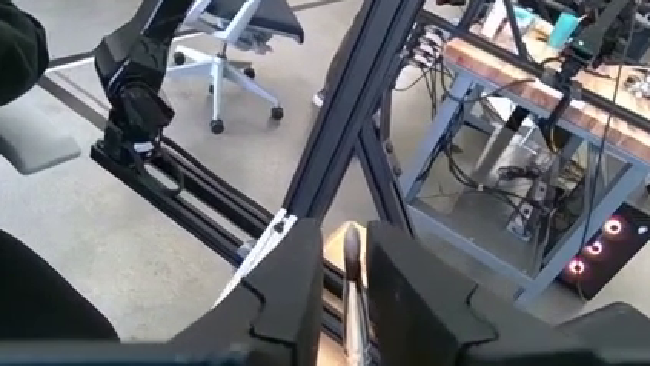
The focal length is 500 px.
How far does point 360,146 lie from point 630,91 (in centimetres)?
173.6

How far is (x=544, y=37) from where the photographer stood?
1887mm

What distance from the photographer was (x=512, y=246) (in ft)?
6.43

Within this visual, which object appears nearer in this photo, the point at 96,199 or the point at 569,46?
the point at 569,46

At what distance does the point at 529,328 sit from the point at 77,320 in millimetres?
720

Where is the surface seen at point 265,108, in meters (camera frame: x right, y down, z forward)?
(-0.309, -0.383, 2.528)

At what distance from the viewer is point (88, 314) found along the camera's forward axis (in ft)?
2.25

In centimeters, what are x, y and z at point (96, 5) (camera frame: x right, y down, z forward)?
(-136.2, -105.5, 284.0)

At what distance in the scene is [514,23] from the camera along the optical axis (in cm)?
167.0

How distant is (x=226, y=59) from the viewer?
2.38 m

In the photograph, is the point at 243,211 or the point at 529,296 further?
the point at 529,296

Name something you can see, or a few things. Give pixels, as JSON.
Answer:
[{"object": "slim brush", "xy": [354, 306]}]

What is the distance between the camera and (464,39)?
5.476ft

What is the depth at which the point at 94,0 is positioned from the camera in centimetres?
288.7

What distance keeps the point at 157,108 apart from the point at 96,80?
194.3cm

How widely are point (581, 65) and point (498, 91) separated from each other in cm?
27.4

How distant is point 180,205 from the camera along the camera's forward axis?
0.57 meters

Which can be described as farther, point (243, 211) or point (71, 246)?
point (71, 246)
